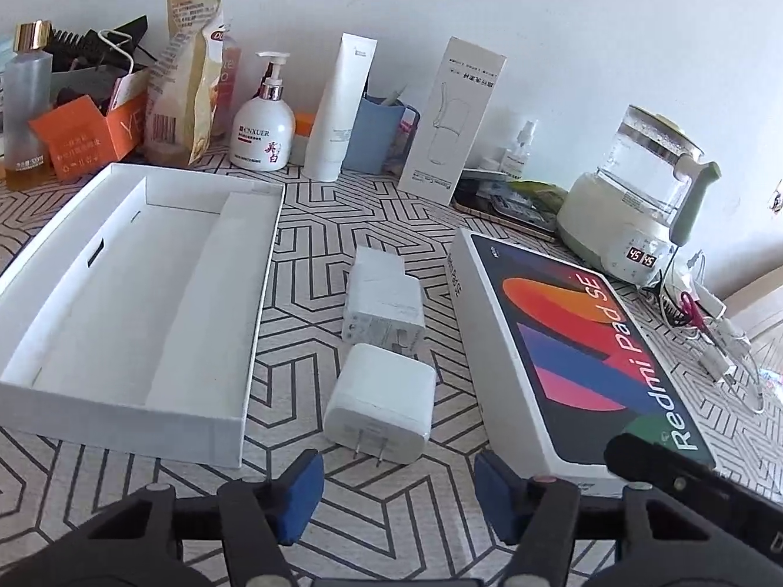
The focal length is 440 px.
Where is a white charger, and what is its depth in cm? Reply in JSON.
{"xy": [378, 413], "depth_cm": 21.3}
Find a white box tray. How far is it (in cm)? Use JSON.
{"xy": [117, 334], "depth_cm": 22.8}
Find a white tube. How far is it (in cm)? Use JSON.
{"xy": [339, 105], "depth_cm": 43.0}
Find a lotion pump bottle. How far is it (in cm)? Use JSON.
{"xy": [264, 124], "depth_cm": 42.9}
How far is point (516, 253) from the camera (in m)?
0.392
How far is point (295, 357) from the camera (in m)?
0.266
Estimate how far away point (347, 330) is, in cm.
28.5
